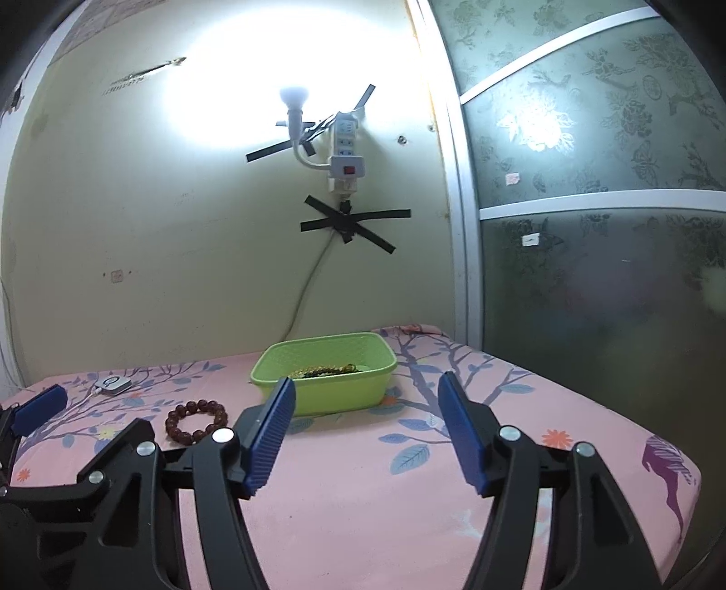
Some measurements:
Guess how far the spot at column 435, row 455 is from the lens. A rough figure will do. Spell it out.
Answer:
Twenty-two centimetres
Of the two, the spot at column 187, row 338 and the spot at column 187, row 508, which is closest to the camera?
Answer:
The spot at column 187, row 508
the camera and the spot at column 452, row 296 less than 31 centimetres apart? Return a boolean.
Answer:
False
what depth is the spot at column 473, row 199 at
A rough figure will do. Spell it out.
Answer:
Fifty-three centimetres
Find the depth of the spot at column 483, row 97. A rough figure will do. Spell it out.
Answer:
Forty-one centimetres
What's the z-distance of the spot at column 159, row 203 from the camera? A rough figure will do. Spell it out.
Answer:
Forty-two centimetres
